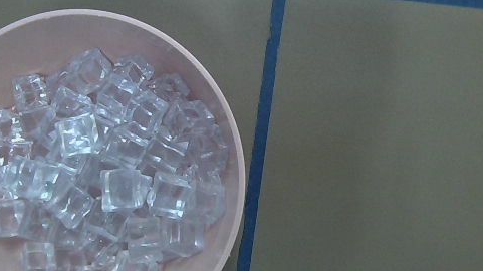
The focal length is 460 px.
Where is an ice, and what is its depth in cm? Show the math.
Location: (36, 257)
Endpoints: (20, 265), (55, 265)
Apparent size = 55 - 20 = 35 px
Actual size ≈ 2.4 cm
Distance = focal length * actual size / apparent size = 460 * 2.4 / 35 = 31.5 cm
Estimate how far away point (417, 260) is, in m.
0.344
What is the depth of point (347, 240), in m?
0.349
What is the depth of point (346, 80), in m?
0.354
